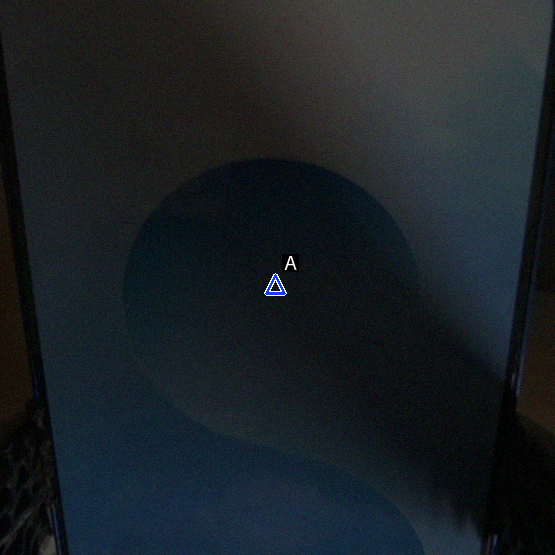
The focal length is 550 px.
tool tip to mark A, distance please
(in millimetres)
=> 32 millimetres
